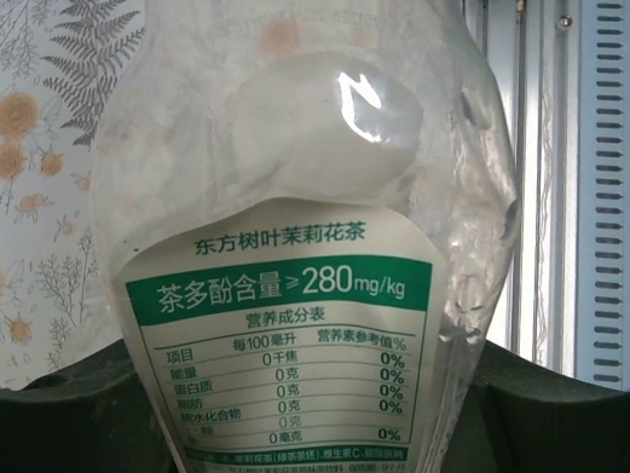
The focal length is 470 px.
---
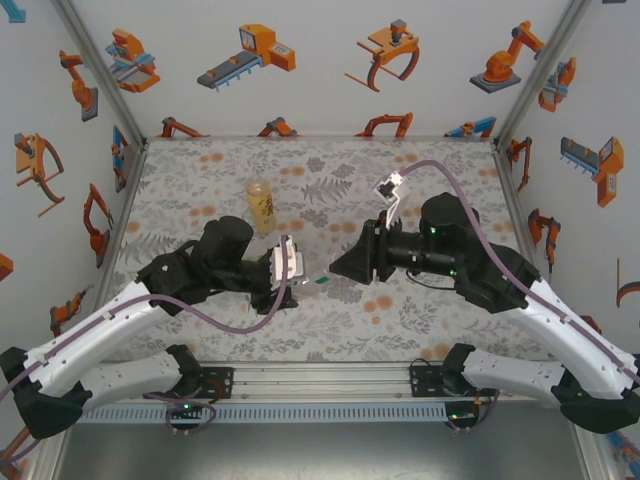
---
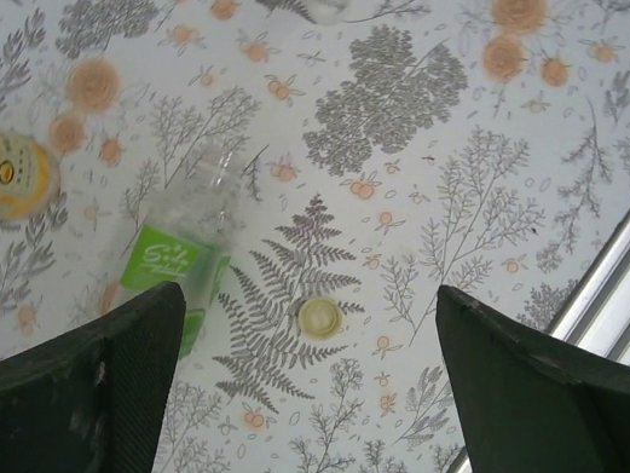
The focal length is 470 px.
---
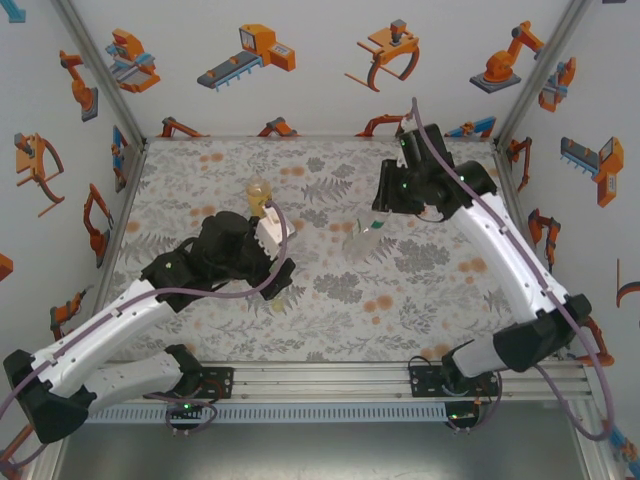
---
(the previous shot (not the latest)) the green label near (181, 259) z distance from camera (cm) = 28.9
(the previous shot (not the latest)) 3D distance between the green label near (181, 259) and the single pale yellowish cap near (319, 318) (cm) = 11.1
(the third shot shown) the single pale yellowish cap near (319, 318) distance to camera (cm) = 34.3
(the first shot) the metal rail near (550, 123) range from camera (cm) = 36.8
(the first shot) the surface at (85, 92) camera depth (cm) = 39.7
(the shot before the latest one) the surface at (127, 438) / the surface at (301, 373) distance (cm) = 24.6
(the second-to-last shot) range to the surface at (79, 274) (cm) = 34.9
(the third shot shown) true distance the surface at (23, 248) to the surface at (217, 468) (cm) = 21.8
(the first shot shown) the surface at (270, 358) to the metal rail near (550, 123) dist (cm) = 37.0
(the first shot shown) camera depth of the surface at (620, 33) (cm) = 37.4
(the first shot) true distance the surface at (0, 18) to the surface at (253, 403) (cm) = 48.7
